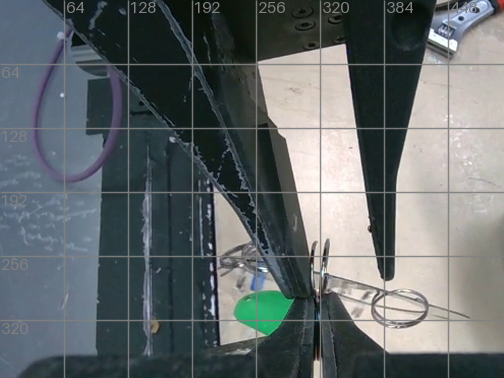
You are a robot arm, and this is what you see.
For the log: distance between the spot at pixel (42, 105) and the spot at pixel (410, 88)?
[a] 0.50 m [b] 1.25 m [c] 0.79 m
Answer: [a]
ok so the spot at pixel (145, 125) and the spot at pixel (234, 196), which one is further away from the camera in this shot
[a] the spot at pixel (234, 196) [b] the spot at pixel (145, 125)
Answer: [b]
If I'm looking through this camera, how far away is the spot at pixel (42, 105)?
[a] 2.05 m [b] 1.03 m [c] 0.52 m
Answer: [c]
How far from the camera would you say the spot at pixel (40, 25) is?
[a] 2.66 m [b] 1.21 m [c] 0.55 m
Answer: [c]
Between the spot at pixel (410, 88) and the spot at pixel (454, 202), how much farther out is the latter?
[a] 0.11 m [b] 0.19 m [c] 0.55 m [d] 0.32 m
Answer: [d]
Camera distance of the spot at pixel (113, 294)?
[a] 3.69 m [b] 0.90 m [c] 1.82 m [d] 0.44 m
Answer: [d]
